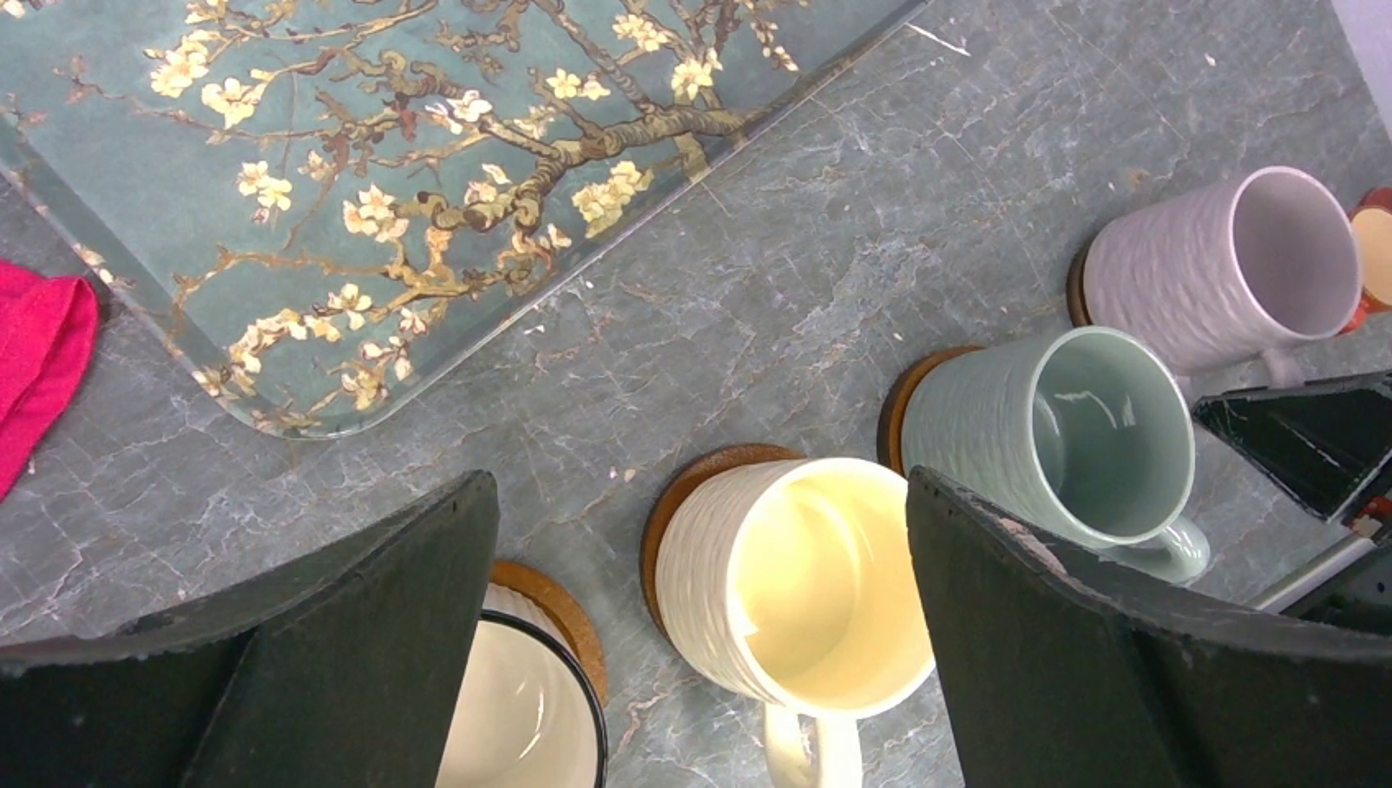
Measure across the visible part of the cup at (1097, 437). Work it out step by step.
Physical span ≈ 13.2 cm
Edge pixels: (923, 361), (1192, 479)
Span in the image = √((1192 − 923)² + (479 − 361)²) = 294 px
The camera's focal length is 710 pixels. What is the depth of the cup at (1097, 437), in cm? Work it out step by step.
Depth = focal length × physical span ÷ span in the image = 710 × 13.2 ÷ 294 = 31.9 cm
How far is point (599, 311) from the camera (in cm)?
33.6
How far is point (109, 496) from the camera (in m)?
0.270
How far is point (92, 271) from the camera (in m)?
0.277
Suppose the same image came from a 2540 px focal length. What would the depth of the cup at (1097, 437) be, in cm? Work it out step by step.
Depth = focal length × physical span ÷ span in the image = 2540 × 13.2 ÷ 294 = 114.0 cm
